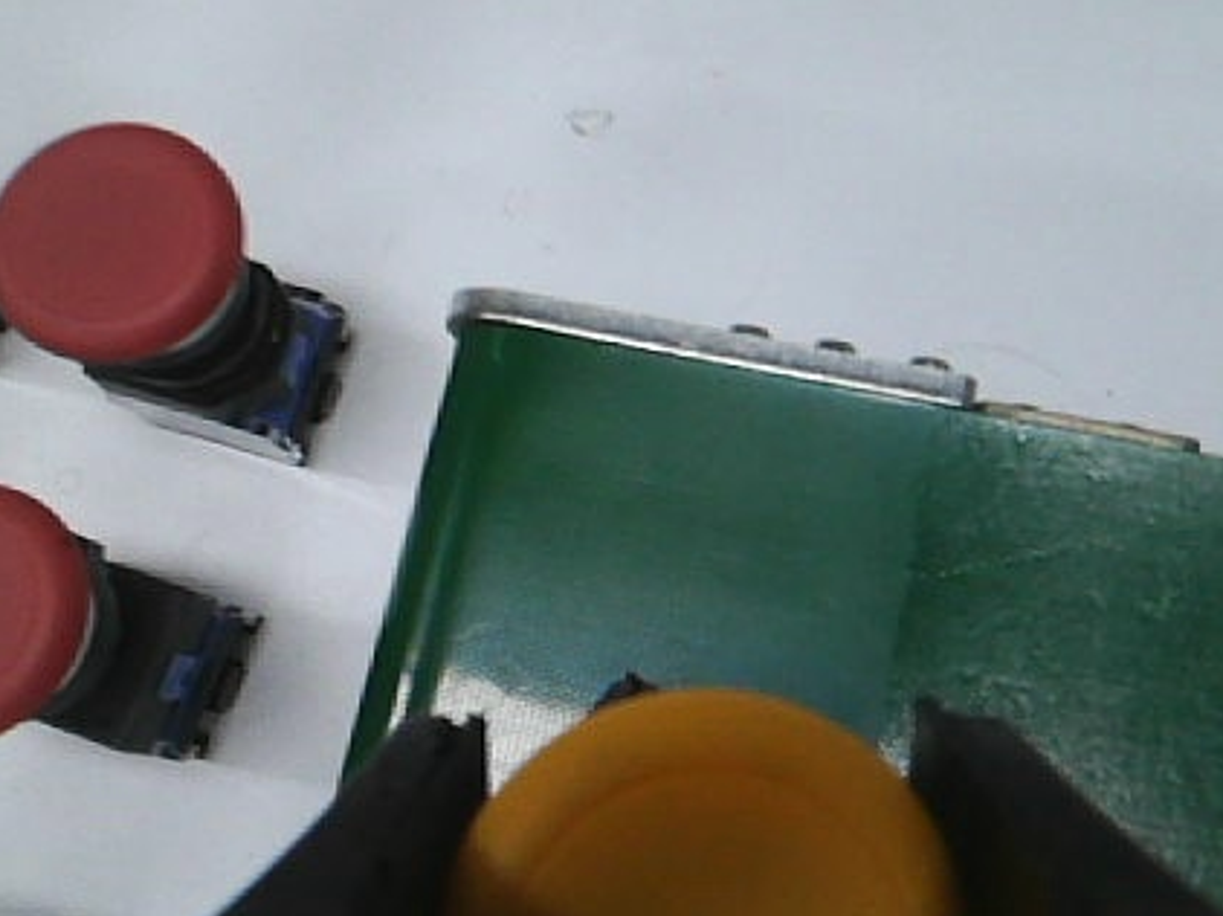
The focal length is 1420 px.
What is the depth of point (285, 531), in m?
0.277
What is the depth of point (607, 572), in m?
0.205
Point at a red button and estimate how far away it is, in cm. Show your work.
Pixel: (114, 247)
Edges: (113, 126), (113, 363)
Apparent size = 363 − 126 = 237 px
Real size ≈ 3.6 cm
Distance = focal length × real size / apparent size = 1420 × 3.6 / 237 = 21.6 cm
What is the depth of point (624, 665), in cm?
20.2
